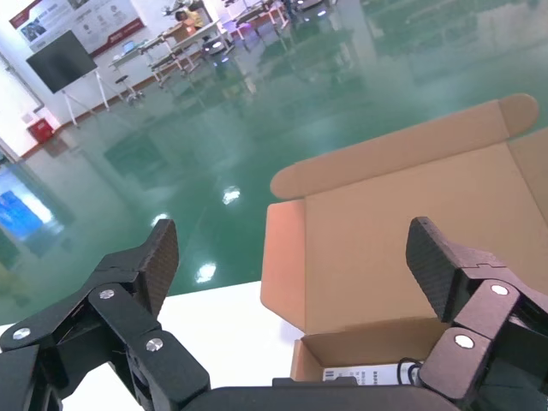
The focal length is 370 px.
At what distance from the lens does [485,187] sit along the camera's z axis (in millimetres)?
345

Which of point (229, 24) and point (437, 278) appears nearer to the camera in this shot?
point (437, 278)

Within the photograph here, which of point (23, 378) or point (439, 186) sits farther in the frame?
point (439, 186)

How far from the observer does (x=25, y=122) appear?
20.378 ft

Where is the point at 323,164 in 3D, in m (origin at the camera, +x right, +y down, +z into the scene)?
(0.059, -0.048, 0.448)

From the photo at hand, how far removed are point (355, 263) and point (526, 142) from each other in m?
0.193

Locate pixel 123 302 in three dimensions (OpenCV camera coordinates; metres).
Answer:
(-0.039, 0.025, 0.096)

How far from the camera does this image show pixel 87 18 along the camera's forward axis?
558.9cm

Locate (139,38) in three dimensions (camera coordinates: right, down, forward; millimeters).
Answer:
(-2046, -2557, 5691)

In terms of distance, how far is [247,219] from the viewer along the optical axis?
200.0 cm

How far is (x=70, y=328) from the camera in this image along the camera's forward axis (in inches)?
3.76

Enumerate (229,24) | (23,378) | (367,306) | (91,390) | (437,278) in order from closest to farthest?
(23,378) → (437,278) → (367,306) → (91,390) → (229,24)

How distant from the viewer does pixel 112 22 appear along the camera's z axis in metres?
5.600

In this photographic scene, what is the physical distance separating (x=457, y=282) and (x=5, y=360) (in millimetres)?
120

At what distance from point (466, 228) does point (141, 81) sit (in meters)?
6.514

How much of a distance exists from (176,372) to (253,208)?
6.533 feet

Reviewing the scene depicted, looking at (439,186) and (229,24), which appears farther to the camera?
(229,24)

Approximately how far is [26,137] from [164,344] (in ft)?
24.593

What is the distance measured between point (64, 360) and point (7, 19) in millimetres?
7461

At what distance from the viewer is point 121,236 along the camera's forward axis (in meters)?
2.500

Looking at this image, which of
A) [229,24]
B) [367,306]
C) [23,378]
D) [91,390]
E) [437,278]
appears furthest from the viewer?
[229,24]

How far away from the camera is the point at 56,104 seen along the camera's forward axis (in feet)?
21.033

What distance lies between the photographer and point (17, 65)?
606.5 cm
